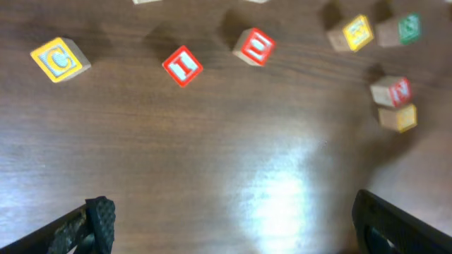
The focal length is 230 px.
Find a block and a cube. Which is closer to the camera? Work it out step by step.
Block: at (60, 58), depth ≈ 20.3 cm
Cube: at (391, 89), depth ≈ 30.9 cm
Comparison: 20.3 < 30.9
Closer: block
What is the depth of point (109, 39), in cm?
23.4
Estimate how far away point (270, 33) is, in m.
0.275
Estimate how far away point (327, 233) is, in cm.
39.8
